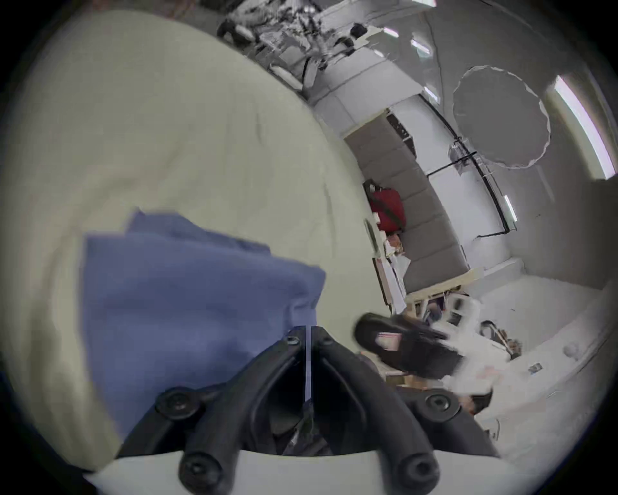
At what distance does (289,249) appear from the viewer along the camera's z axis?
267 mm

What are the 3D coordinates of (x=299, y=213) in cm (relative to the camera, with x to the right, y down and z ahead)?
(-1.8, -6.2, 32.5)

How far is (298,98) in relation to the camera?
769 millimetres

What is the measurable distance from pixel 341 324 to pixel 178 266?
0.883 ft

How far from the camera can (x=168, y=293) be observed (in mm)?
112

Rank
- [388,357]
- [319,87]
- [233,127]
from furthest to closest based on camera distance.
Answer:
[319,87]
[233,127]
[388,357]

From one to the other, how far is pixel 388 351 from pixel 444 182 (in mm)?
7196

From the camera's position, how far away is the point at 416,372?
0.409ft

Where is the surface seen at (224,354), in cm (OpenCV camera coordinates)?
(-7.2, 9.1, 12.8)

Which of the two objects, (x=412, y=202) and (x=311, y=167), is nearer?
(x=311, y=167)

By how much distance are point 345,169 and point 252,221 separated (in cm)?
68.6

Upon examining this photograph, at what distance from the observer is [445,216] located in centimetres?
76.8

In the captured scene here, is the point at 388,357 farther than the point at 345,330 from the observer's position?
No

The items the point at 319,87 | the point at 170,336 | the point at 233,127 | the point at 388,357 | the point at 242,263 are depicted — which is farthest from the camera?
the point at 319,87

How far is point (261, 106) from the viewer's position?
38.1 cm

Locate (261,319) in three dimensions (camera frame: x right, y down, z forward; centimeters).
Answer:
(-4.8, 7.3, 17.3)

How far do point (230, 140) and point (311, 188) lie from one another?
211mm

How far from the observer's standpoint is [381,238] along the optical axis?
0.780 meters

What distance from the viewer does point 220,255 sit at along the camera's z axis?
6.48 inches

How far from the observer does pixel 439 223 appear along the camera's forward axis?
0.782 metres

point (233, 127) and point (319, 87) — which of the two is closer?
point (233, 127)

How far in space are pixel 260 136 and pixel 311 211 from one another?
190 mm

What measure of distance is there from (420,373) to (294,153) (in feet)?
1.546
